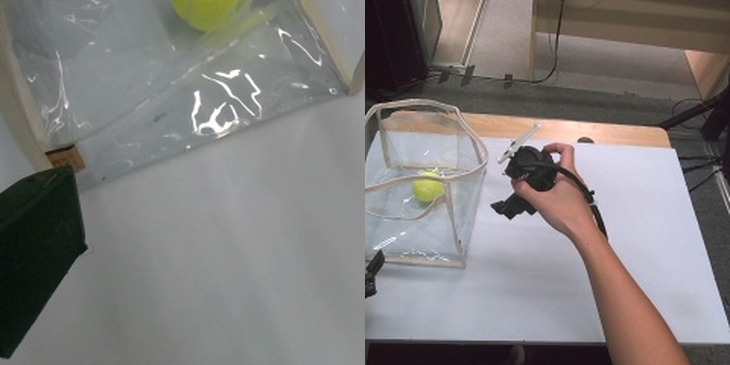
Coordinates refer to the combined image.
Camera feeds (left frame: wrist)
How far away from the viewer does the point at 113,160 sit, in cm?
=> approx. 25.9 cm
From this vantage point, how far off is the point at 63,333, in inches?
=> approx. 9.1 in
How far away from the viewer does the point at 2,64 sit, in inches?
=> approx. 5.2 in
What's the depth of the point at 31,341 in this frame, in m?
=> approx. 0.231 m
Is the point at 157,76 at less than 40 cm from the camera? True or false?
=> true
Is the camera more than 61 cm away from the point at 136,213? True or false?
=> false
